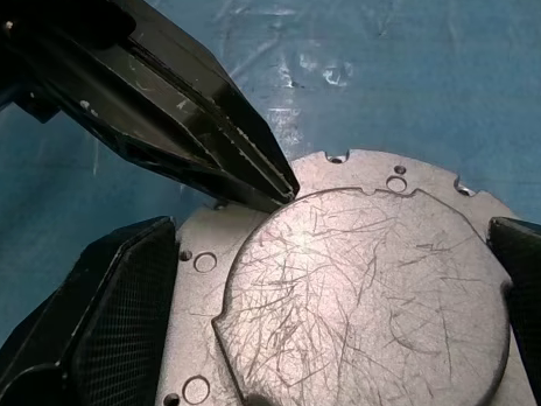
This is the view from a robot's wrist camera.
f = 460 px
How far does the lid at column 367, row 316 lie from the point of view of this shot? 3.1 inches.
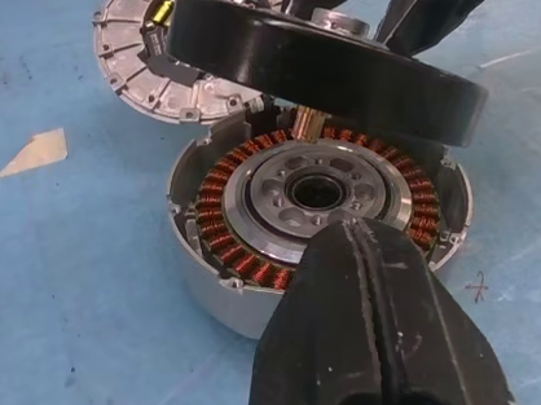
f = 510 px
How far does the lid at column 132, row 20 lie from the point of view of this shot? 8.3 inches.
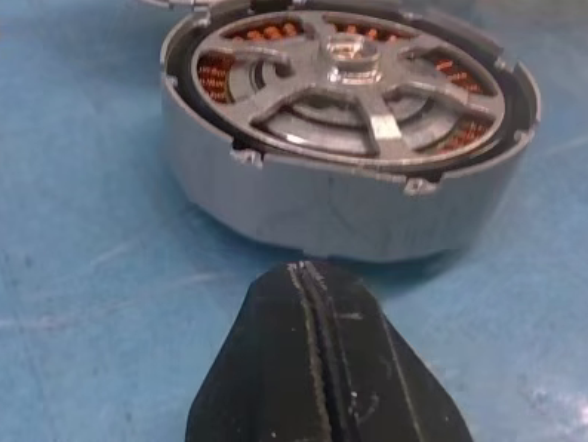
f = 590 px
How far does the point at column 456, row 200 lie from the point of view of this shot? 5.3 inches.
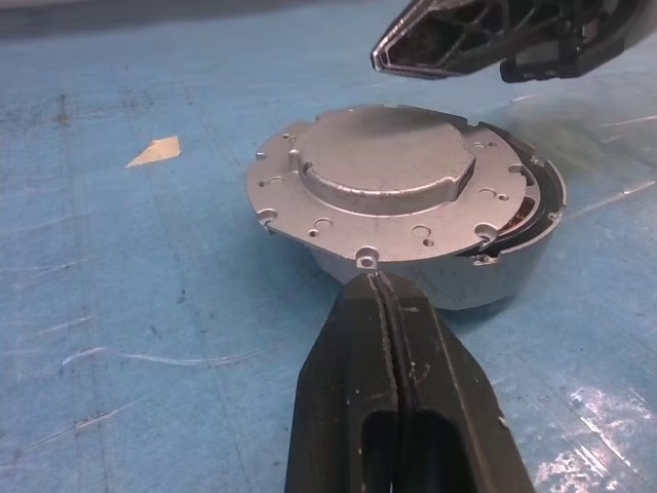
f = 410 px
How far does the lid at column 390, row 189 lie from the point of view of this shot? 4.6 inches.
